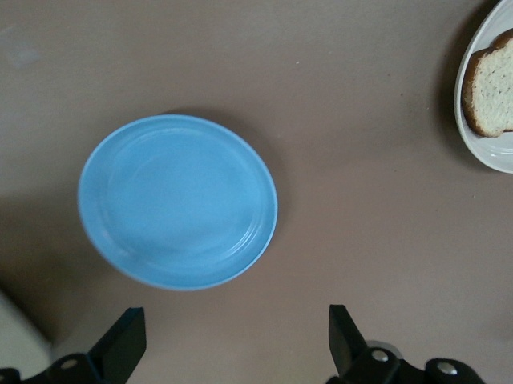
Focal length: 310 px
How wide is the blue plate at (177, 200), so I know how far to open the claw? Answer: Roughly 19.9 cm.
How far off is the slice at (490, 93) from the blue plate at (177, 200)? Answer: Roughly 33.1 cm.
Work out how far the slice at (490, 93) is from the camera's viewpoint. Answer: Roughly 29.9 cm.
